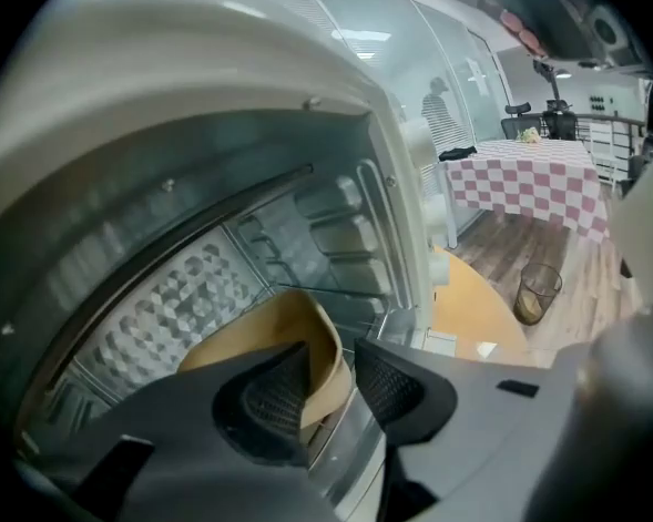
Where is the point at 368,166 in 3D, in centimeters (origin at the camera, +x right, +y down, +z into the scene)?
(2.6, -5.8, 9.2)

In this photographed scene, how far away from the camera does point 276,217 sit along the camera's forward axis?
6.47 inches

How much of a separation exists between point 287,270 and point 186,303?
0.146 meters

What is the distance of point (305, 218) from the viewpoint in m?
0.145

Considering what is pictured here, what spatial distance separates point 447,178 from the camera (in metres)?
0.963

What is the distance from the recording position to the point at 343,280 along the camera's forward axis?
177mm

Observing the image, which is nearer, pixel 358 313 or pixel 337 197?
pixel 337 197

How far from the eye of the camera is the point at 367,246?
0.130 meters

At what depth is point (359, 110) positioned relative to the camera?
64 mm

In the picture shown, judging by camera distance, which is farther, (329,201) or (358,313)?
(358,313)

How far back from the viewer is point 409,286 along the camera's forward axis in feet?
0.447

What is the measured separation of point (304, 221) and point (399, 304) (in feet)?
0.402

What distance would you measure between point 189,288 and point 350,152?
244mm

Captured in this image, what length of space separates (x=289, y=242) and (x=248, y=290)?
13.6cm

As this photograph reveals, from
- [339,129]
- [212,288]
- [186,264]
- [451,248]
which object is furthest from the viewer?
[451,248]

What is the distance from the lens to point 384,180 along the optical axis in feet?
0.305

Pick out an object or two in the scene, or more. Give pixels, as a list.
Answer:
- open microwave (182, 134)

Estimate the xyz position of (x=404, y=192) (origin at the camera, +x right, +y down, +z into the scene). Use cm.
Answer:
(4.8, -4.3, 9.4)
